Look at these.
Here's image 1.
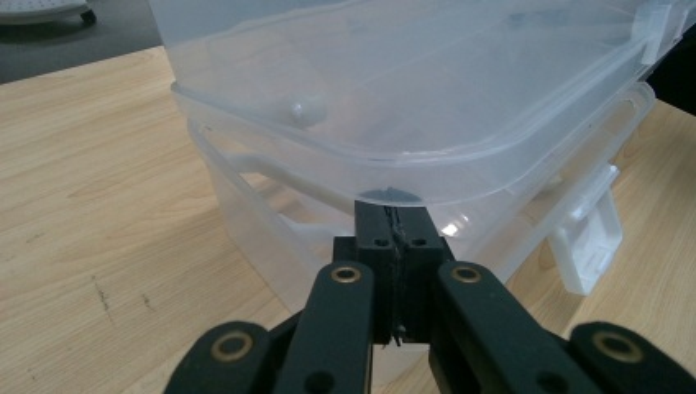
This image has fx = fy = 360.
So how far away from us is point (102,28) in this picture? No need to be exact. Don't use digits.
one hundred fifty-one centimetres
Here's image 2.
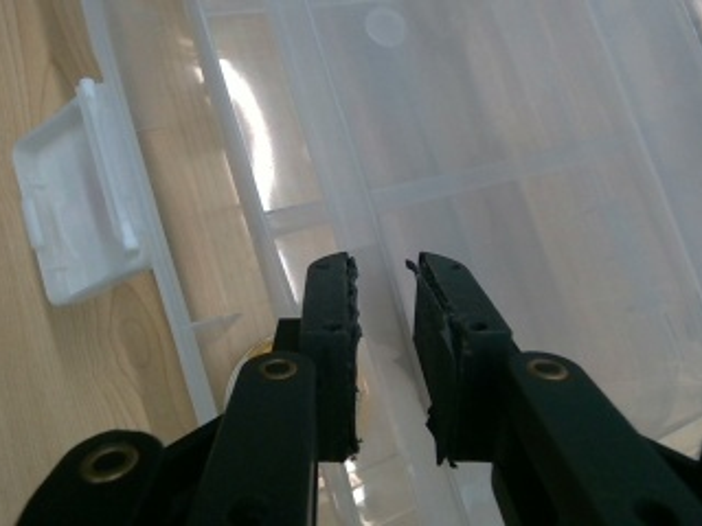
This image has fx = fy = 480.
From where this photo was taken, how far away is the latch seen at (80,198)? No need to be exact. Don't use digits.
eighteen centimetres
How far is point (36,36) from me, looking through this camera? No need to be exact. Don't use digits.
twenty-five centimetres
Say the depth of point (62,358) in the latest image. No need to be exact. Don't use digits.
twenty-two centimetres
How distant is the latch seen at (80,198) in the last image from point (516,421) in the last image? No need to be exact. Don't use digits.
seventeen centimetres
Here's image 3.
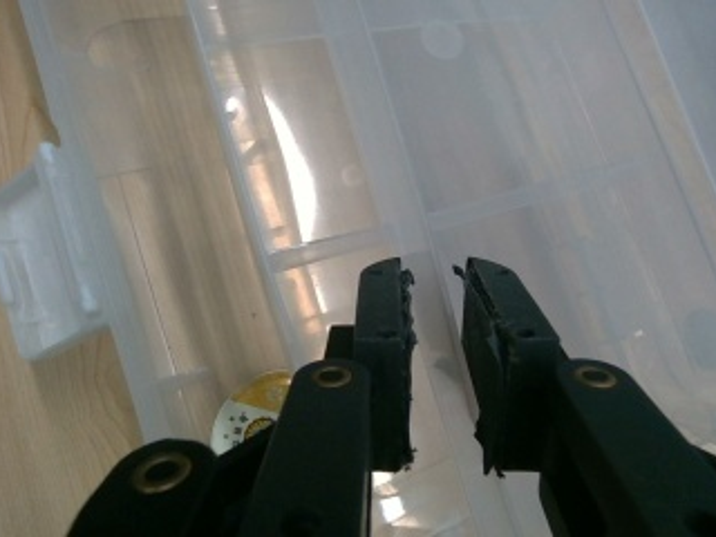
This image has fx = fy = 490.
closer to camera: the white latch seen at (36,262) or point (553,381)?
point (553,381)
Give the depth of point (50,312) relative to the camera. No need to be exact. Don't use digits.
twenty centimetres
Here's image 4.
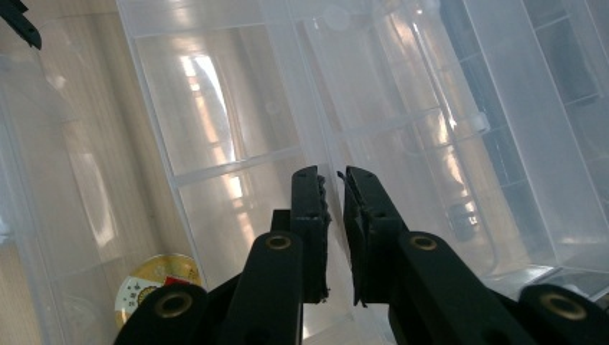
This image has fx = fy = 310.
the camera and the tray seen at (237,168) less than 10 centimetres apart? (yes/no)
no
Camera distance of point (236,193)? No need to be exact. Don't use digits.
twenty-nine centimetres
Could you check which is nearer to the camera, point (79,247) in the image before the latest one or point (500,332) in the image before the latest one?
point (500,332) in the image before the latest one
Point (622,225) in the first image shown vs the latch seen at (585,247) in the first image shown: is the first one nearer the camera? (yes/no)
no
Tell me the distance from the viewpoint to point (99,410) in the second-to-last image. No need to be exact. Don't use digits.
twenty-five centimetres
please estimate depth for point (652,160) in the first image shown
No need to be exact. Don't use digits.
thirty-nine centimetres
